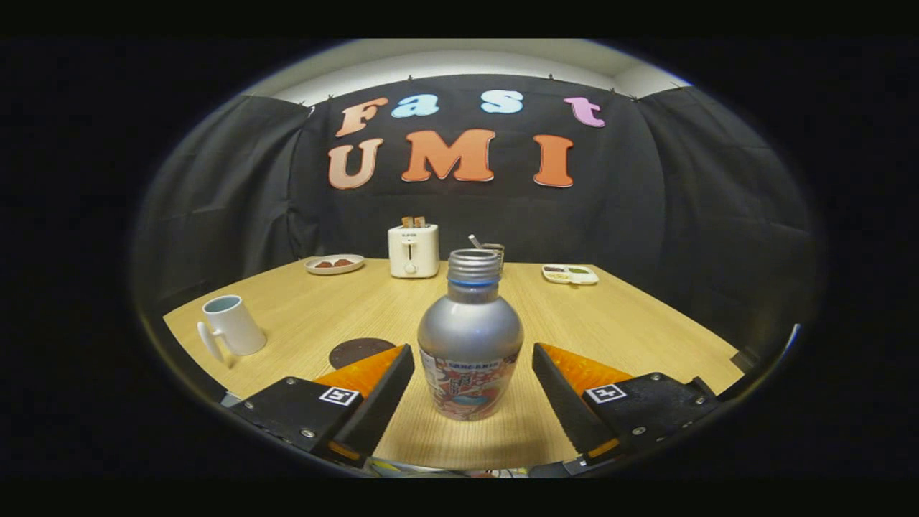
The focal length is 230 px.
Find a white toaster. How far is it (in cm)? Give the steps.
Location: (413, 249)
Edge pixels: (388, 253), (438, 250)
Size in pixels = sqrt((438 - 388)^2 + (253 - 250)^2) = 50 px
True size: about 15.4 cm
Depth = focal length * true size / size in pixels = 230 * 15.4 / 50 = 70.8 cm
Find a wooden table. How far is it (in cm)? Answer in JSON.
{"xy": [617, 323], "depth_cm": 37.1}
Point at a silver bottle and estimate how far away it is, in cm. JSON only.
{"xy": [469, 345], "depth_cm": 13.3}
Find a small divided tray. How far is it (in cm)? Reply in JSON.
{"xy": [570, 273], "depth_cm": 69.9}
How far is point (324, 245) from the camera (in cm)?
102.4
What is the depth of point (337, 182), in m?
0.954
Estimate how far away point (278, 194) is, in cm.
87.2
